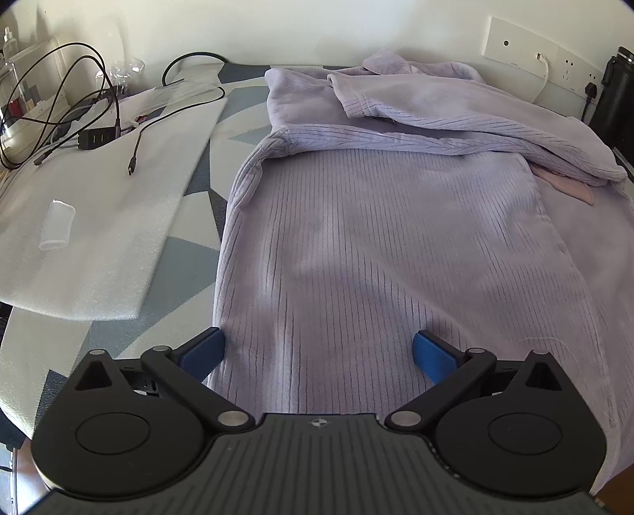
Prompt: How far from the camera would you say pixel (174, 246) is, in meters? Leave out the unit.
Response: 0.196

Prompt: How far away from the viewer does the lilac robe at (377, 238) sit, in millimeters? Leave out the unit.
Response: 183

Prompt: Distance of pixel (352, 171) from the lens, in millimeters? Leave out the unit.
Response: 221

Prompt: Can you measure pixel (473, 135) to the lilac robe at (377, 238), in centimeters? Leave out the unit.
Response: 15.9

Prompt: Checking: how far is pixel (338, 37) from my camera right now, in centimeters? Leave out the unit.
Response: 40.0

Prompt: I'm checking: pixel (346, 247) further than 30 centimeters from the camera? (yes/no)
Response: no

